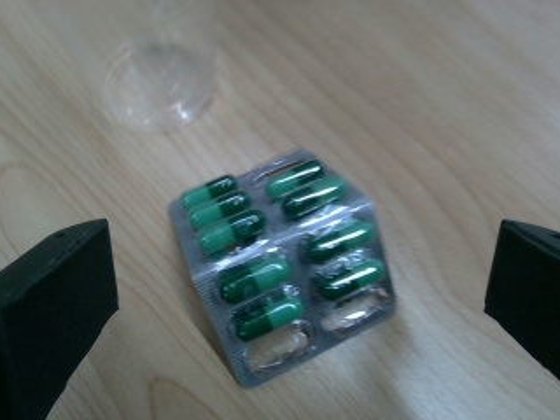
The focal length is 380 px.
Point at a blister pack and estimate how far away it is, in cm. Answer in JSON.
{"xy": [289, 263], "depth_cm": 11.4}
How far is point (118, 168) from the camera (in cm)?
14.7
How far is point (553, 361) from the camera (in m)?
0.073
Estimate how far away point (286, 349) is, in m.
0.117
